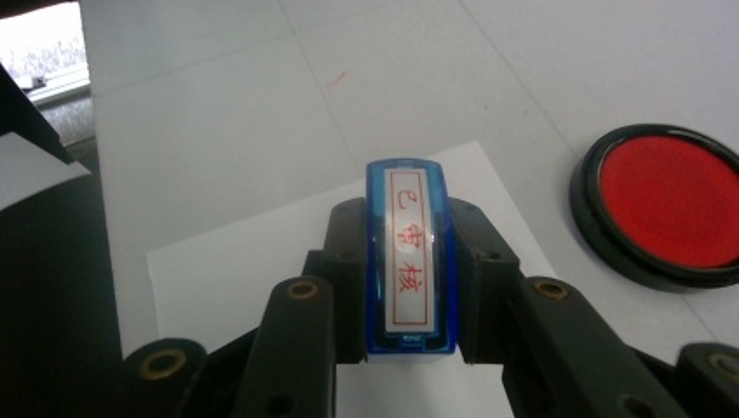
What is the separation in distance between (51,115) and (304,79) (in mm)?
1207

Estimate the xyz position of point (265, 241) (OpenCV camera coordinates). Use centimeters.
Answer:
(-4.2, 1.3, 15.4)

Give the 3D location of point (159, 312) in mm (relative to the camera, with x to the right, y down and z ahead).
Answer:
(-79, 39, 143)

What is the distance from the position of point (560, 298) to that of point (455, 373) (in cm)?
7.7

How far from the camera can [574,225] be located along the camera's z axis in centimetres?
15.3

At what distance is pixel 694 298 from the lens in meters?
0.139

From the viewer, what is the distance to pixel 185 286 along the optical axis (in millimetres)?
147

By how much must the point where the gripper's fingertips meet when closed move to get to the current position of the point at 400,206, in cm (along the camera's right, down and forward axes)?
(-0.3, -0.9, -3.8)

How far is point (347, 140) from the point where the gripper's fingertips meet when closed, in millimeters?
75

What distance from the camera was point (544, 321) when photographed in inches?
2.40

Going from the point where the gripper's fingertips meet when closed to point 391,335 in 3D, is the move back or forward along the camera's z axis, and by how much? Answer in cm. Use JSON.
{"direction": "back", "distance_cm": 3.6}

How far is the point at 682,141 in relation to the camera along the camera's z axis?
0.153 m

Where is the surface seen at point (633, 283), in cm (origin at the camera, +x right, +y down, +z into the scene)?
(10.1, 2.8, 14.2)

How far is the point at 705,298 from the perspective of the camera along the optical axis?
0.457 ft

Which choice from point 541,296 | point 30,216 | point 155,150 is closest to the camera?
point 541,296

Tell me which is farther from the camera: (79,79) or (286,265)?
(79,79)

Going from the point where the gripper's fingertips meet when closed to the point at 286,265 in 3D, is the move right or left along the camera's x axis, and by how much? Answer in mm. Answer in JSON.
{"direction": "left", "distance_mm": 41}

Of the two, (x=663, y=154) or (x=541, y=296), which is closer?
(x=541, y=296)

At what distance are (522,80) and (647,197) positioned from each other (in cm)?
7.8

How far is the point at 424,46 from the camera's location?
19.5 cm

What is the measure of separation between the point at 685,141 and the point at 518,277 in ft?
0.440

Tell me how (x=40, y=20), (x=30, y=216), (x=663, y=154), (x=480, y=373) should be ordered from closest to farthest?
(x=480, y=373)
(x=663, y=154)
(x=30, y=216)
(x=40, y=20)

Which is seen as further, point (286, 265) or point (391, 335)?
point (286, 265)

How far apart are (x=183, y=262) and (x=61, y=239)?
0.080 meters

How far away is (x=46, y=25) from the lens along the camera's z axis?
117.0 centimetres

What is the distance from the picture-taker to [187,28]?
205mm

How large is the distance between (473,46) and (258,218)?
0.138m
